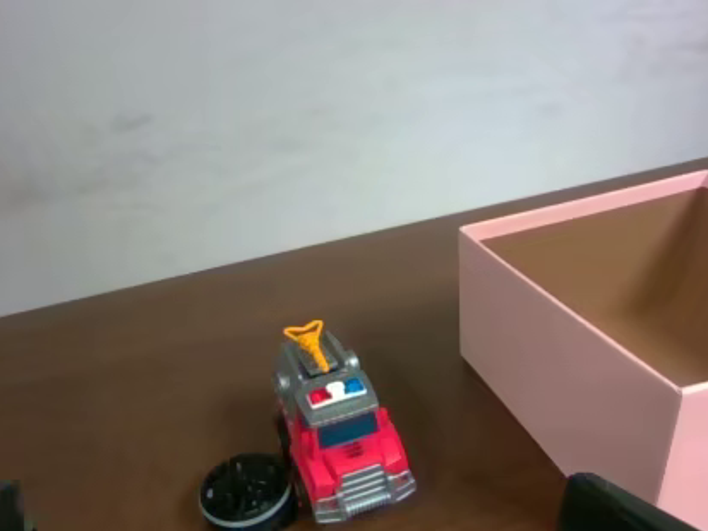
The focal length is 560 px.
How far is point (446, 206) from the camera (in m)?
0.655
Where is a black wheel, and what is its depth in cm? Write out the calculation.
Location: (247, 494)
Edge pixels: (199, 501), (294, 501)
Size in the image = 294 - 199 = 95 px
True size ≈ 5.3 cm
Depth = focal length × true size / size in the image = 560 × 5.3 / 95 = 31.2 cm
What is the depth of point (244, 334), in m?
0.491
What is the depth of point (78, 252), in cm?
59.6
